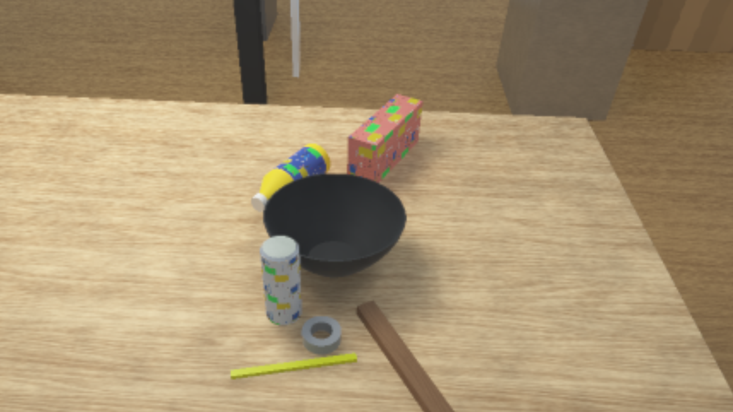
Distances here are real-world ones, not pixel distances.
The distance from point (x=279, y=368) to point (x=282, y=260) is 14.8 centimetres.
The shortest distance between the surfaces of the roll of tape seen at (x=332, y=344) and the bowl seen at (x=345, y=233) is 6.3 centimetres.
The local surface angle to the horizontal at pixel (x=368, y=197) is 62°.
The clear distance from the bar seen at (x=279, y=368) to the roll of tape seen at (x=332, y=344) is 1.0 centimetres.
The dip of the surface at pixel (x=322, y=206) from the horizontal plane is 54°.
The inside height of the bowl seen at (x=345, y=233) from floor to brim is 9.4 centimetres.
